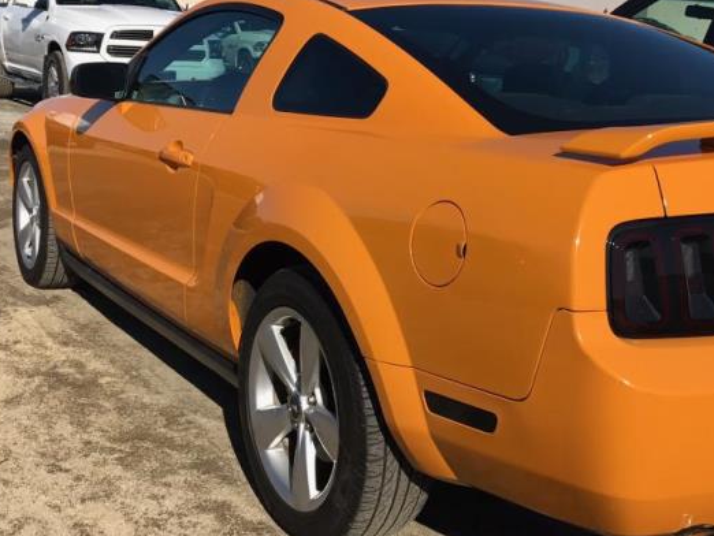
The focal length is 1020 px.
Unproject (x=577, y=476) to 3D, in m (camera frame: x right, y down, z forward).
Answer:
(0.45, 0.42, 2.06)

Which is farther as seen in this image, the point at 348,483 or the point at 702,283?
the point at 348,483

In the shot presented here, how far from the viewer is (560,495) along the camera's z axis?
7.00ft

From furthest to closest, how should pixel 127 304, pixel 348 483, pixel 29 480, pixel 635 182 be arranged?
pixel 127 304, pixel 29 480, pixel 348 483, pixel 635 182

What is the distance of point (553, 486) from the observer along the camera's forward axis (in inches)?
84.0

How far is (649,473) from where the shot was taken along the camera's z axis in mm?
2006

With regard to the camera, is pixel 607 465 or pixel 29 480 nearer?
pixel 607 465

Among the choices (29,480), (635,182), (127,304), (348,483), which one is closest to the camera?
(635,182)

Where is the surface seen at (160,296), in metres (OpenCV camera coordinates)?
(-0.71, 0.10, 3.78)

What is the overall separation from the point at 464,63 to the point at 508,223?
0.84 m

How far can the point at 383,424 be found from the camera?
2.59 metres

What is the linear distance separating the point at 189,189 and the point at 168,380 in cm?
108

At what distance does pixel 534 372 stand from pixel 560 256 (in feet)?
0.82

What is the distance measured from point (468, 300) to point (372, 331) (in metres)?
0.33

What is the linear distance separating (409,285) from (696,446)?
2.40 ft

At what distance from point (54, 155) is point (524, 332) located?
342 cm

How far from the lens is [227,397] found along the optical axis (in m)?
4.06

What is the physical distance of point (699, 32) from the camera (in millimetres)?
5790

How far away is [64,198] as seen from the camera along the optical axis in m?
4.82

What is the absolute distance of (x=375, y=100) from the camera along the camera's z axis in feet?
9.15

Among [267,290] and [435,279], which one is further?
[267,290]

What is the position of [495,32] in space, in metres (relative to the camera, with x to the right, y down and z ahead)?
(0.42, -0.72, 3.09)

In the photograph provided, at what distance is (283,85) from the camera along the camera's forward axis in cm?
319
